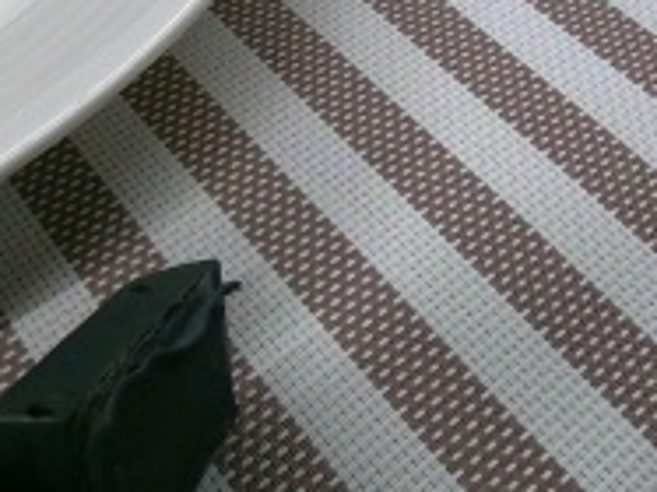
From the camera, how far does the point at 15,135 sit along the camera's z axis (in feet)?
0.288

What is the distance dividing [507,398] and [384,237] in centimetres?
3.1

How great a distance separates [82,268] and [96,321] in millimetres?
44

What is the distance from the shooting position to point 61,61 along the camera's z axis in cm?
9.8

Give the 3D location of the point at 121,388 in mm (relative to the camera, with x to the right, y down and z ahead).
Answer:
(-17, 12, 68)

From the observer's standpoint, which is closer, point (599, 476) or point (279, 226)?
point (599, 476)

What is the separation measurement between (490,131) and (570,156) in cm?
1.4

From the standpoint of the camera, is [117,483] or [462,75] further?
[462,75]

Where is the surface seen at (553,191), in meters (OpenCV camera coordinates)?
(0.035, -0.009, 0.116)

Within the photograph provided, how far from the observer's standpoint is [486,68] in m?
0.131

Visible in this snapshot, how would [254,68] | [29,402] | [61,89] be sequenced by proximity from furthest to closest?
[254,68]
[61,89]
[29,402]

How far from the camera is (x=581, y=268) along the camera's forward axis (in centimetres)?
10.9

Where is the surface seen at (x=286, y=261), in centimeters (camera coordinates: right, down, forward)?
(-0.6, 0.2, 11.6)

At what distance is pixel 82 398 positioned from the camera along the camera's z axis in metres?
0.065

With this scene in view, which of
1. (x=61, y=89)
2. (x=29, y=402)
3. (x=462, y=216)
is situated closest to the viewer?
(x=29, y=402)

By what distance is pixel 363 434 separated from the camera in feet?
0.330

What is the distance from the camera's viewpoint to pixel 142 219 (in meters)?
0.124

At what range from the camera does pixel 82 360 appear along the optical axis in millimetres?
71

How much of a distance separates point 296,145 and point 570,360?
0.056 metres

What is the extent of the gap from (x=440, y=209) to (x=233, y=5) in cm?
5.9

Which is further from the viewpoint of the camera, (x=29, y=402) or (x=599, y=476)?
(x=599, y=476)

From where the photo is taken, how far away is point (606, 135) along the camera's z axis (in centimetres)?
12.1

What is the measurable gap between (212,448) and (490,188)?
0.190ft
